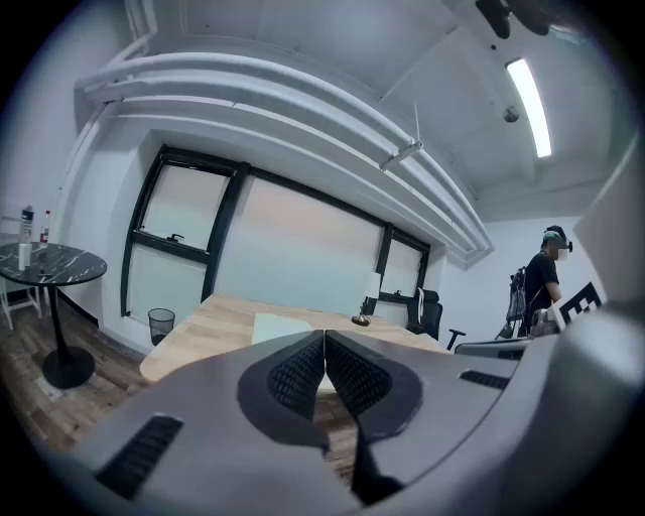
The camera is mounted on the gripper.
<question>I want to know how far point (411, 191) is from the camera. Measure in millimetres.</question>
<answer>Point (411, 191) sits about 1273 mm away.</answer>
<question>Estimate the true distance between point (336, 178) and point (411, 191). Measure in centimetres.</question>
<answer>It comes to 75.8 cm.</answer>
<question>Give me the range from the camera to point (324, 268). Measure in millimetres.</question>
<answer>Point (324, 268) sits about 1450 mm away.</answer>
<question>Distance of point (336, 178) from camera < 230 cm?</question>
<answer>yes</answer>
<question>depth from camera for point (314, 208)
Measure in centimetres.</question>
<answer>Its depth is about 140.0 cm.</answer>
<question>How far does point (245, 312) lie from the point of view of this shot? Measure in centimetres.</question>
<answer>Roughly 67.4 cm.</answer>
